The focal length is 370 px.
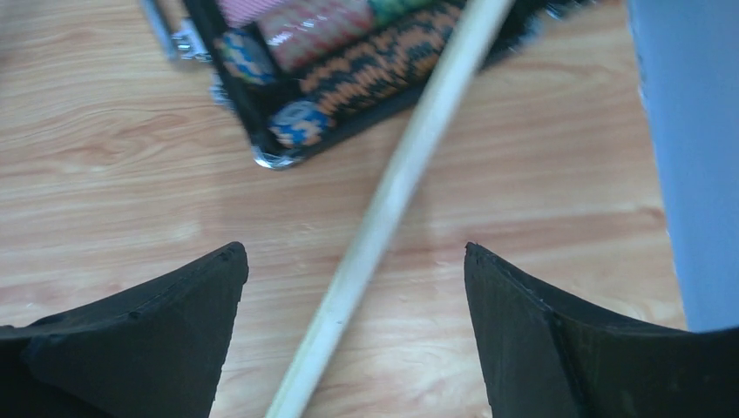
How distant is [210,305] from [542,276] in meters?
0.238

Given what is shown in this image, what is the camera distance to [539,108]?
0.913 feet

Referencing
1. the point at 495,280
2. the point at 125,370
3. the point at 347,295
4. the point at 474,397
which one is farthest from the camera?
the point at 474,397

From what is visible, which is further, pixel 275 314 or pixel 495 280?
pixel 275 314

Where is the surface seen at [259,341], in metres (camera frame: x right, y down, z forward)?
(-0.077, 0.097, 0.269)

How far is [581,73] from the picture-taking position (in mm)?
280

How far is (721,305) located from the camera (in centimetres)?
25.2

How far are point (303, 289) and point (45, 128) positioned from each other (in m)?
0.227

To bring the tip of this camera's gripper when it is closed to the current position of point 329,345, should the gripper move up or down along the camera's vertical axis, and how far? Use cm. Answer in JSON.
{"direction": "down", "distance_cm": 6.9}

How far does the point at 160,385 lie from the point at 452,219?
0.220m

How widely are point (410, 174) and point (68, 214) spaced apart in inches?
9.92

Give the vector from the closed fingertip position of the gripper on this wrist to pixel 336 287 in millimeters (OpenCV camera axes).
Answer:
(-13, 34, 91)

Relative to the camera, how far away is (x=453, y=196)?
275mm

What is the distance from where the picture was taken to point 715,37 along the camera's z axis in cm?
23.2

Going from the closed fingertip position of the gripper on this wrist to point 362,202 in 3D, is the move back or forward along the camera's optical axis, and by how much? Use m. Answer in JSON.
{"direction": "forward", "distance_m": 0.125}

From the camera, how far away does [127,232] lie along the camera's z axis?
10.73 inches

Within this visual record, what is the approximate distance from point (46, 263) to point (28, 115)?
0.111 m

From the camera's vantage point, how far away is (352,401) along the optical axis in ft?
0.875

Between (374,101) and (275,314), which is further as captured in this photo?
(275,314)

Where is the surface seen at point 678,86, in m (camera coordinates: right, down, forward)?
(0.219, -0.084, 0.259)

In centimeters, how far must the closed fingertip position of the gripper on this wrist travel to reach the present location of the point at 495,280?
6.0

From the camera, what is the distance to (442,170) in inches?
10.86

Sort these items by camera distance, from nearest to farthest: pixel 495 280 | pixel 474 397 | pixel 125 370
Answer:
1. pixel 125 370
2. pixel 495 280
3. pixel 474 397

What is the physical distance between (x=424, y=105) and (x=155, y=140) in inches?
7.82

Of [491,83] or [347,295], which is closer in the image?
[347,295]

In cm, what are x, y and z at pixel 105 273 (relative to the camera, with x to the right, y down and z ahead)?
(-19.0, 4.9, 27.1)

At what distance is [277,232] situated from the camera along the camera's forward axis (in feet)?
0.895
